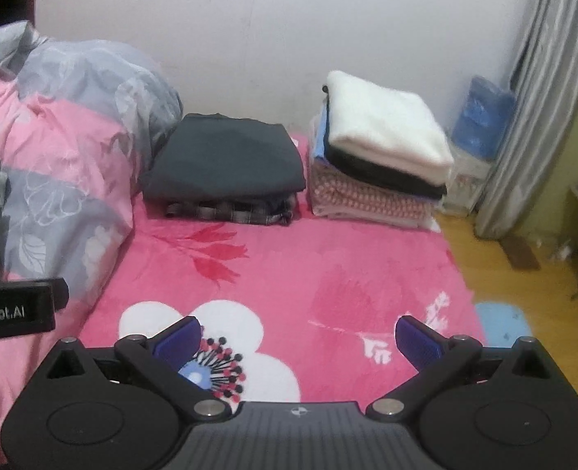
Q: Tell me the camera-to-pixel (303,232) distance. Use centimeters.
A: 54.3
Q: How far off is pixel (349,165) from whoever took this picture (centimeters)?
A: 48.7
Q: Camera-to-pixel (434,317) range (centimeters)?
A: 43.0
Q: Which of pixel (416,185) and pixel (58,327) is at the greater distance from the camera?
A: pixel (416,185)
